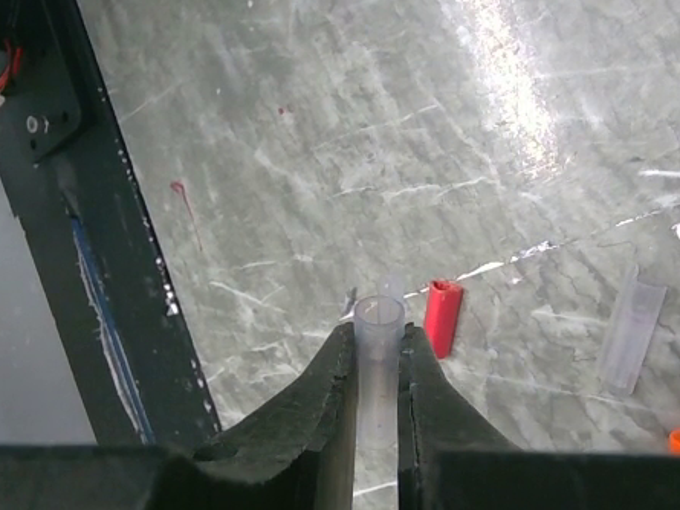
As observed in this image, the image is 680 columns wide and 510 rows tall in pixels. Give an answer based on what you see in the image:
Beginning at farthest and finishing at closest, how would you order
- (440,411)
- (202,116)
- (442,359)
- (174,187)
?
(174,187), (202,116), (442,359), (440,411)

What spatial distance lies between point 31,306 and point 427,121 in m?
0.327

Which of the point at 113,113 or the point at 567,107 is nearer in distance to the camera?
the point at 567,107

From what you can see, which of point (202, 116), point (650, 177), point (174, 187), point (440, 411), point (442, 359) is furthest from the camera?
point (174, 187)

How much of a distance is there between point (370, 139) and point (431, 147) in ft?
0.096

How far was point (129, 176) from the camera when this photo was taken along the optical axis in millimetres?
352

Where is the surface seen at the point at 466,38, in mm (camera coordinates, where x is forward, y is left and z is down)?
(221, -47, -81)

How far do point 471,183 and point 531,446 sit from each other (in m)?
0.106

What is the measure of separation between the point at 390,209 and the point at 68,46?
229mm

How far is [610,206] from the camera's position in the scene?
198 mm

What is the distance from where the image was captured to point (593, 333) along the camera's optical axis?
20.7 centimetres

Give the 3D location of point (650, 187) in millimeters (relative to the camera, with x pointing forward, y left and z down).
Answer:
(190, -103, -23)

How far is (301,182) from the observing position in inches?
10.98

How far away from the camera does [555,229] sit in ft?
0.693

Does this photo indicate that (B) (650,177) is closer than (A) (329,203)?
Yes

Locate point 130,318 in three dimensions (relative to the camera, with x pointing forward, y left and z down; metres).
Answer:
(0.370, 0.123, 0.038)

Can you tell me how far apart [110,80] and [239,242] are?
127mm

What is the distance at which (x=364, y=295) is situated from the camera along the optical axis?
0.267 meters

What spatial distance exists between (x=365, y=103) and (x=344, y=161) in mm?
27

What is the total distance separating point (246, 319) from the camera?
31.5cm

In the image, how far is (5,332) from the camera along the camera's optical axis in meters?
0.463

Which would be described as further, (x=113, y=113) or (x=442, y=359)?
(x=113, y=113)

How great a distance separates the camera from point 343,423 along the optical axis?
10.7cm
